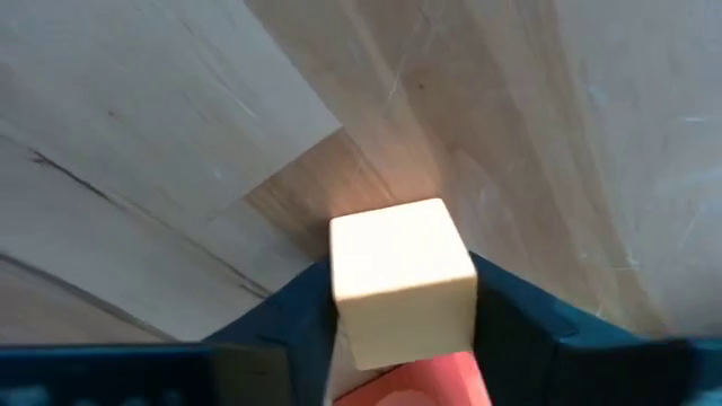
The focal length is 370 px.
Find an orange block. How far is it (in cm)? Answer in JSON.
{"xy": [440, 381], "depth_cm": 13.7}
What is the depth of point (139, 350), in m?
0.04
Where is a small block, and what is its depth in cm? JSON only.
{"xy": [402, 266], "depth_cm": 8.4}
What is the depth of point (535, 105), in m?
0.09
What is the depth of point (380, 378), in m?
0.15
